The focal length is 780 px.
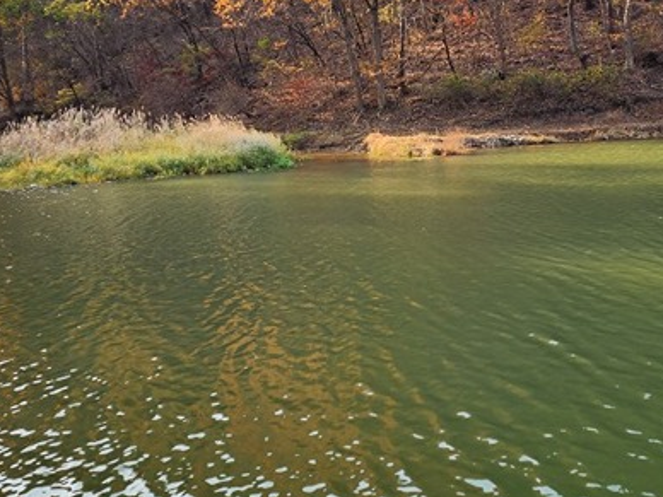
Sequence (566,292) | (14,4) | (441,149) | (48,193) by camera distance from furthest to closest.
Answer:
(14,4)
(441,149)
(48,193)
(566,292)

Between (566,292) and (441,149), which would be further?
(441,149)

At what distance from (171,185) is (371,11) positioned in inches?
642

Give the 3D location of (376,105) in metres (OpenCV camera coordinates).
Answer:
(2.28, -7.21, 38.50)

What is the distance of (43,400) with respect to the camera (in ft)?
27.0

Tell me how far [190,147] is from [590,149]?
47.8ft

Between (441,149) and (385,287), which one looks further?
(441,149)

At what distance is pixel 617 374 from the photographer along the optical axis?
24.8 ft

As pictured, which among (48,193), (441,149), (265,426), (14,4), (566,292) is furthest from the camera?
(14,4)

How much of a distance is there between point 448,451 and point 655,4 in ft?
130

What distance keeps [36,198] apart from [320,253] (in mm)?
13124

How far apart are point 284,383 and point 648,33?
35585 millimetres

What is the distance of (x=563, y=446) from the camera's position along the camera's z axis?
247 inches

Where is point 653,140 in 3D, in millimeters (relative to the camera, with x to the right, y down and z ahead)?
(12605, -4204, 29677)

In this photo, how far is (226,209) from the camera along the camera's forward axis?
1937 centimetres

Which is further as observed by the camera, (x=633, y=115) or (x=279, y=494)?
(x=633, y=115)

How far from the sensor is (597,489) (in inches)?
222

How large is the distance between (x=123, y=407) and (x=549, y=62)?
34.4 m

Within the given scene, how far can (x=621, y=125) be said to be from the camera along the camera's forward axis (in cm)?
3219

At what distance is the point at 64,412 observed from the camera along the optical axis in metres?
7.92

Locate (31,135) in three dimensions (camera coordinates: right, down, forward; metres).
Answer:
(-11.64, -4.46, 30.80)

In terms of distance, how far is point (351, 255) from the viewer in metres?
13.5

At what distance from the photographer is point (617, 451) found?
6101 mm
